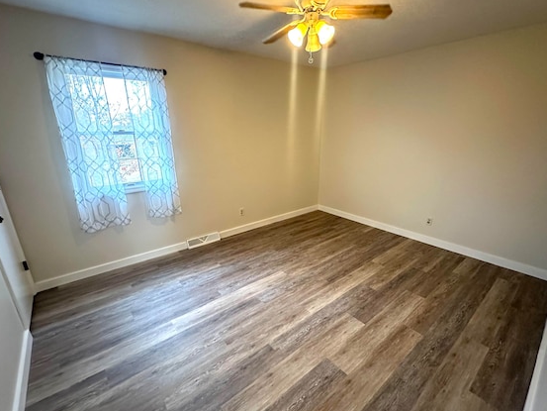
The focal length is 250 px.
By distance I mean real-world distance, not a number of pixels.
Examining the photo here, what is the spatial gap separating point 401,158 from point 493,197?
112 centimetres

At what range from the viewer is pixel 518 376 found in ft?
5.04

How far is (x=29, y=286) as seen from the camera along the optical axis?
7.57 ft

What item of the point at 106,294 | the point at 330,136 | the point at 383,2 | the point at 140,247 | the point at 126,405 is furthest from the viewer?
the point at 330,136

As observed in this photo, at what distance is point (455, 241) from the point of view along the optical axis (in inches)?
123

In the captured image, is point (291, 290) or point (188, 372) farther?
point (291, 290)

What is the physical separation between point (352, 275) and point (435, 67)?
8.52 ft

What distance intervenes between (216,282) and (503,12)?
343cm

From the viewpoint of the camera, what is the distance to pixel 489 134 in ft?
8.82

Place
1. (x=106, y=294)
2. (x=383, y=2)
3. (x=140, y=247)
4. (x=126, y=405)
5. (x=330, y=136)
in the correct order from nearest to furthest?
(x=126, y=405) < (x=383, y=2) < (x=106, y=294) < (x=140, y=247) < (x=330, y=136)

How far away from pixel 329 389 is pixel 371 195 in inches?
117

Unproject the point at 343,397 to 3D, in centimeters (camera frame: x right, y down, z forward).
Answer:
(41, 113, 144)

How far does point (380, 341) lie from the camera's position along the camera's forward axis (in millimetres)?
1824

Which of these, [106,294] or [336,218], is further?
[336,218]

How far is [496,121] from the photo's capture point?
263 centimetres

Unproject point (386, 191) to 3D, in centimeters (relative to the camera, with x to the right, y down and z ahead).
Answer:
(168, -20, 372)

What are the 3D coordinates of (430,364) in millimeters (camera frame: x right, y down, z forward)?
(1051, 1064, 1634)

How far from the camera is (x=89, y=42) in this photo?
2348 millimetres

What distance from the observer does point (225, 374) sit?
1.59 meters

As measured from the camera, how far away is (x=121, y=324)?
80.2 inches

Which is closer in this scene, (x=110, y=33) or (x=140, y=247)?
(x=110, y=33)

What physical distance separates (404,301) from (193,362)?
181cm

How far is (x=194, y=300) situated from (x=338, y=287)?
1373mm
